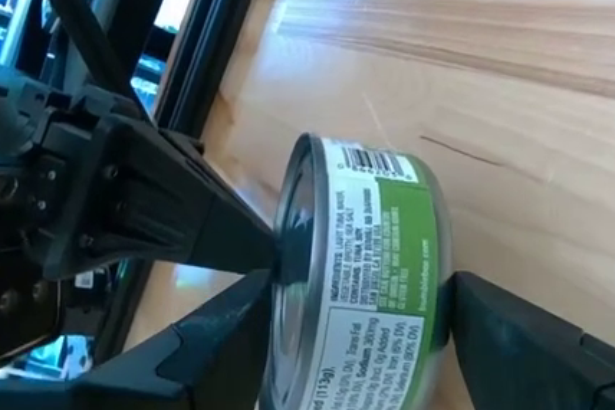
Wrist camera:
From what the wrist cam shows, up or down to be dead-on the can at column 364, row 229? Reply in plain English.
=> To aim directly at the can at column 364, row 229, the end effector must shift, in its own camera frame, up.
